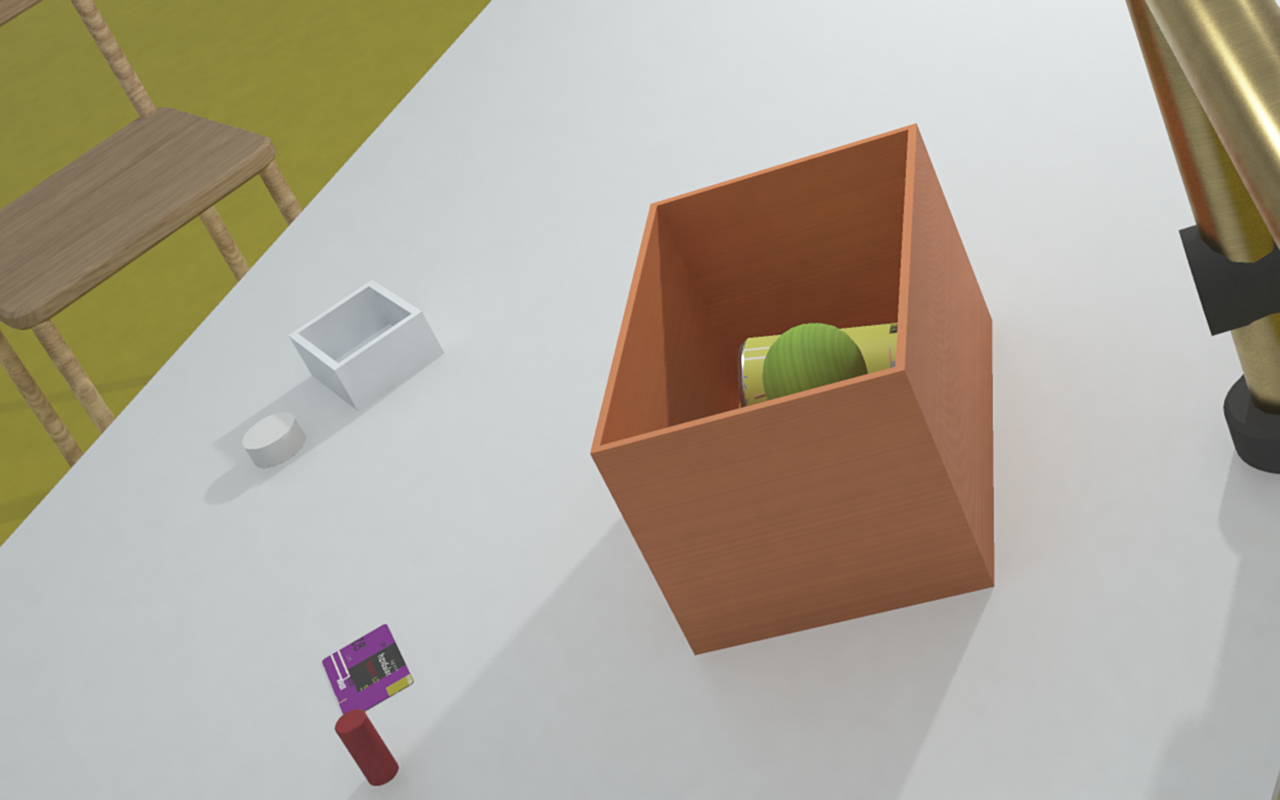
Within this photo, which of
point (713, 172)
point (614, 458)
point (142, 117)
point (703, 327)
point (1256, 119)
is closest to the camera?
point (1256, 119)

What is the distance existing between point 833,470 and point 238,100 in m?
3.541

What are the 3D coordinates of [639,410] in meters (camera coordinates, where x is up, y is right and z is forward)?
(-0.007, 0.000, 1.398)

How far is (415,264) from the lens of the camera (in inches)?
80.59

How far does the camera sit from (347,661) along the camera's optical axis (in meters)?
1.549

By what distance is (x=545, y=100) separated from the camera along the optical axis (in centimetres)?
224.3

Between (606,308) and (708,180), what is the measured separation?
0.625 feet

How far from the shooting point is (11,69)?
5532 mm

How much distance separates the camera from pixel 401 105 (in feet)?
7.866

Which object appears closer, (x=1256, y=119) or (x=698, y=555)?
(x=1256, y=119)

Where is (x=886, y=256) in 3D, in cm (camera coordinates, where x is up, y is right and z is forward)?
(10.3, 17.6, 154.7)

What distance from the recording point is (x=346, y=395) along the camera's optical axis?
1855 millimetres

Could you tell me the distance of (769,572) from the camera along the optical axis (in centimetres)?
134.7

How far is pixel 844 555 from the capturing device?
133.2cm

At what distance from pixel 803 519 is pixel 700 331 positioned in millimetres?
282

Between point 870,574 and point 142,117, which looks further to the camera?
point 142,117

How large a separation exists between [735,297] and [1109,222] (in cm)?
28.8

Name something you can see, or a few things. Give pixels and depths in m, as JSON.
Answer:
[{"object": "tray", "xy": [374, 358], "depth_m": 1.845}, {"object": "card", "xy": [367, 671], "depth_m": 1.529}]
